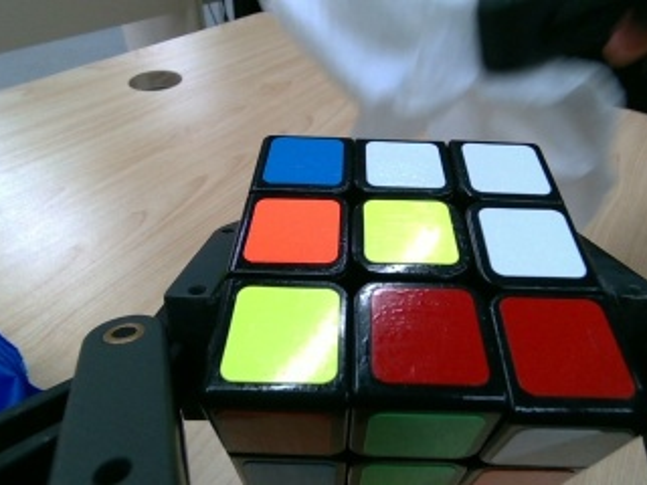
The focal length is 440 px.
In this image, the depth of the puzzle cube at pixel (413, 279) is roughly 72 millimeters.
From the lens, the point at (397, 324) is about 65 millimeters away.
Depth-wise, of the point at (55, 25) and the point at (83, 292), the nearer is the point at (83, 292).
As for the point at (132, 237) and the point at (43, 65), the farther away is the point at (43, 65).
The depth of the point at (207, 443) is 174 millimeters.
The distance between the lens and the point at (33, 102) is 392 millimeters.
